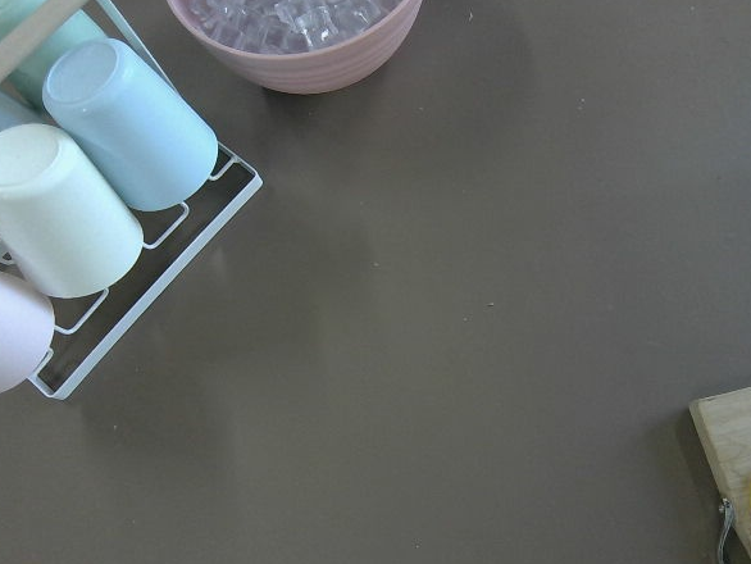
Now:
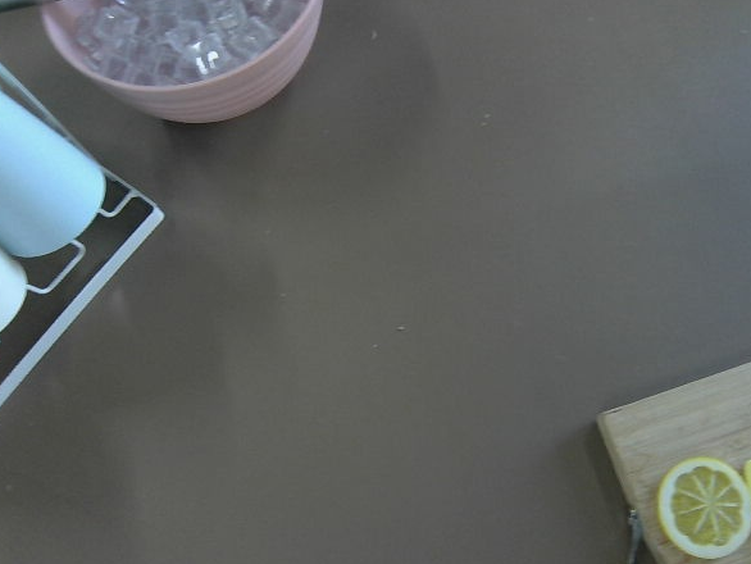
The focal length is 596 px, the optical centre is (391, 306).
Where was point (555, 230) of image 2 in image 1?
[653, 212]
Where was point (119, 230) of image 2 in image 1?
[221, 193]
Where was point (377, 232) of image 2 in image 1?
[470, 207]
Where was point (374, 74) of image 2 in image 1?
[473, 51]
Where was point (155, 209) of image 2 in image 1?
[255, 175]
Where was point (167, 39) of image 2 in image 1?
[275, 10]
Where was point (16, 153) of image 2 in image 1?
[145, 110]
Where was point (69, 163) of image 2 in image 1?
[190, 123]
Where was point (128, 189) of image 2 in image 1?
[230, 154]
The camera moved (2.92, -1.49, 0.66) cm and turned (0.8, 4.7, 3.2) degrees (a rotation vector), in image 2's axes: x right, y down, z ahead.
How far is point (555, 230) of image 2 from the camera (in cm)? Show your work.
Same point in image 1: (653, 212)
Lens distortion: small
With the camera's turn undone = (653, 212) rotated by (-0.8, -4.7, -3.2) degrees = (591, 211)
Disparity in x = 591 - 555 = 36 px
Pixels from centre = 591 - 391 = 200 px
Depth = (focal length × move right - pixels from centre × move ahead) / disparity = (596 × 2.92 - 200 × 0.66) / 36 = (1740.32 - 132) / 36 = 1608.32 / 36 = 44.7 cm
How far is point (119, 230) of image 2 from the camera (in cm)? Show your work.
Same point in image 1: (221, 193)
Lens distortion: small
With the camera's turn undone = (221, 193) rotated by (-0.8, -4.7, -3.2) degrees = (161, 210)
Disparity in x = 161 - 119 = 42 px
Pixels from centre = 161 - 391 = -230 px
Depth = (focal length × move right - pixels from centre × move ahead) / disparity = (596 × 2.92 - (-230) × 0.66) / 42 = (1740.32 - (-151.8)) / 42 = 1892.12 / 42 = 45.1 cm
